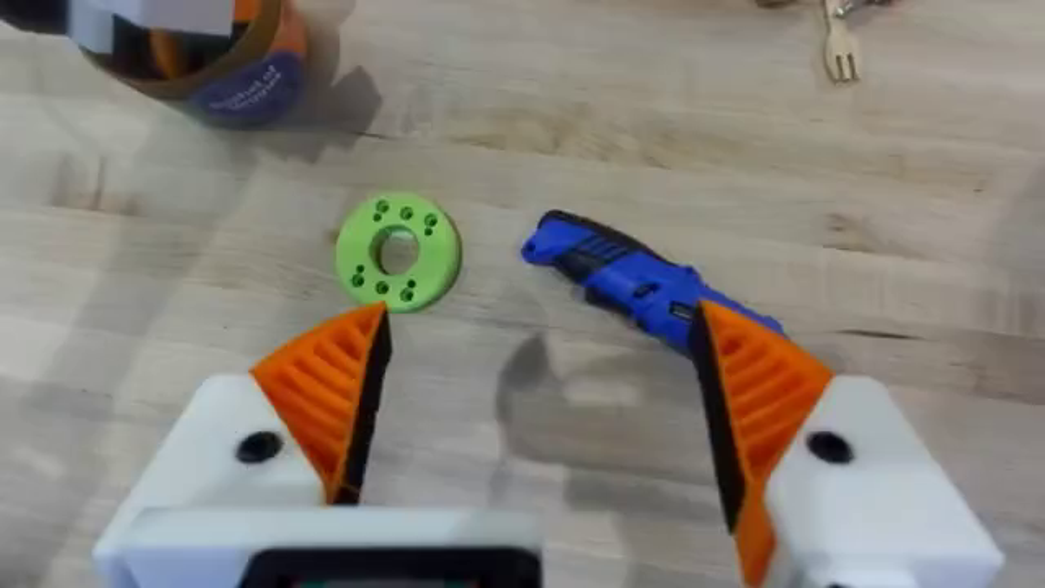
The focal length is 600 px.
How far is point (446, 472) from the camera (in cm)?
43.0
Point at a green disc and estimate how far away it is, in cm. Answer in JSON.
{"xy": [397, 211], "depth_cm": 44.0}
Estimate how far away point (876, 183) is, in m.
0.438
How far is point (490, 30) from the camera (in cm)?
48.0
